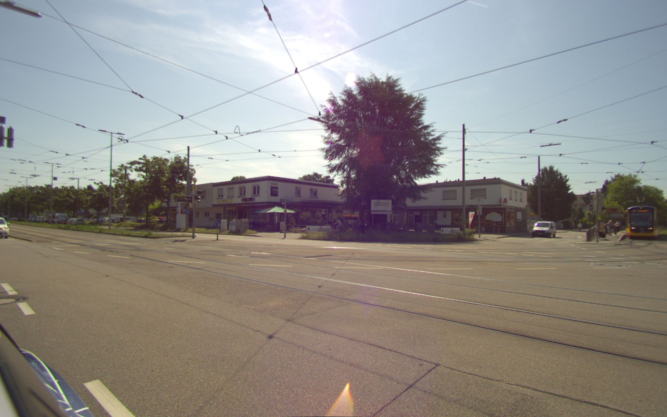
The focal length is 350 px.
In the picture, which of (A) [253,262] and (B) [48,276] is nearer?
(B) [48,276]

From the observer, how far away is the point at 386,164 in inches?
1674

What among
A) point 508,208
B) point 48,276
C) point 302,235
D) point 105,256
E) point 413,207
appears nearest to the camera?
point 48,276

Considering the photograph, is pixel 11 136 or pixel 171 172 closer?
pixel 11 136

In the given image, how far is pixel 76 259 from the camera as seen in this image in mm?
13372

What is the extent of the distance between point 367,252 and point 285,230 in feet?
54.0

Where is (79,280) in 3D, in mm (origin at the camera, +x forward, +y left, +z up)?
(8323, 5980, -1698)

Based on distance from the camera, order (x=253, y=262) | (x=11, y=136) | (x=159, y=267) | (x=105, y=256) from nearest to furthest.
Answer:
(x=159, y=267) → (x=253, y=262) → (x=105, y=256) → (x=11, y=136)

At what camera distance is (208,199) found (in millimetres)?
54778

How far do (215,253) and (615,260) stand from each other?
17.5 meters

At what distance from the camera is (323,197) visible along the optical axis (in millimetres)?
52568

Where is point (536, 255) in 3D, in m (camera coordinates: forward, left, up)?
(16.06, -9.66, -2.18)

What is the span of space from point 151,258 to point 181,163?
40672 millimetres

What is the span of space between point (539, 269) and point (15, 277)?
48.4ft

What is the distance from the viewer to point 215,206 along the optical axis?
175 ft

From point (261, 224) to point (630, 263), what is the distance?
41504 millimetres

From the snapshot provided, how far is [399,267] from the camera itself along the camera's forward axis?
450 inches

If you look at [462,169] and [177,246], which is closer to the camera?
[177,246]

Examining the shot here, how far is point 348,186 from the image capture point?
148 feet

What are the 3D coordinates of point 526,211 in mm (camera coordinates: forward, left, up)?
(55965, -31994, -671)

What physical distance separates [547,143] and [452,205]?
19.8 m

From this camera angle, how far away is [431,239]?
29804 mm

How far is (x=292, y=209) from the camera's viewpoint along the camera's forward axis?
4620cm
